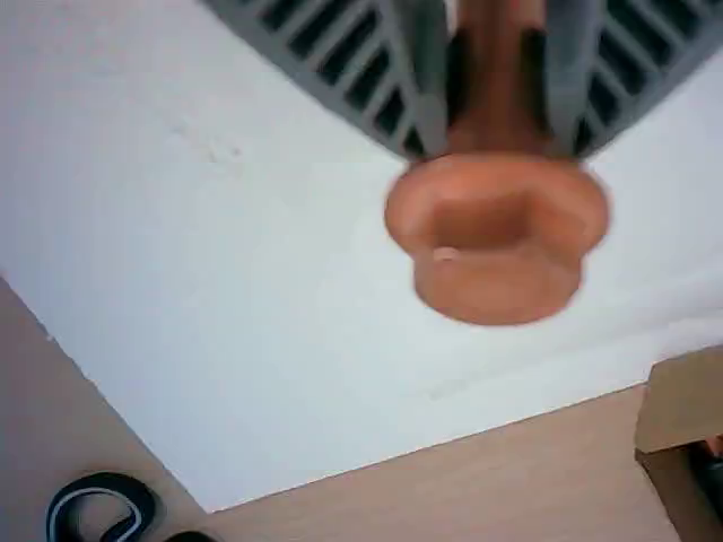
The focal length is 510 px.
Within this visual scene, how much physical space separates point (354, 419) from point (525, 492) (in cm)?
11.0

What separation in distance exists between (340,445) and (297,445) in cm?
2.3

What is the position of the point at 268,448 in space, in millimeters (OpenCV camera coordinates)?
(-41, 94, 262)

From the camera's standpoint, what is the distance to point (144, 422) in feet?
0.822

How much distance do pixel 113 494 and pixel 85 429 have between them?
0.033 m

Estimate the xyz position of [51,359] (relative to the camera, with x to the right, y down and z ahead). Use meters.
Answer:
(-0.147, 0.047, 0.255)

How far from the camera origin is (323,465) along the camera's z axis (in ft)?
0.874

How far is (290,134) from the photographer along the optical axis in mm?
293

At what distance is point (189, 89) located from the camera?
28.9 cm

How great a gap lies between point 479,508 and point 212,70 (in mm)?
283

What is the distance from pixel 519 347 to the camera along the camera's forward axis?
328 millimetres

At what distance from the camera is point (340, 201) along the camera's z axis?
0.303 metres

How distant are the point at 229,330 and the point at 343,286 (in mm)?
74

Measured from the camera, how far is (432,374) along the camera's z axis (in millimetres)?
309

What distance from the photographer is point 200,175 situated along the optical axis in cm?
30.5

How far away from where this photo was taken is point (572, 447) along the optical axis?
317mm

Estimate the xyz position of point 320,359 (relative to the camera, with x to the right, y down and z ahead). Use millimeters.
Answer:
(-17, 54, 292)

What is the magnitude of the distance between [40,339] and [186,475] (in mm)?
100
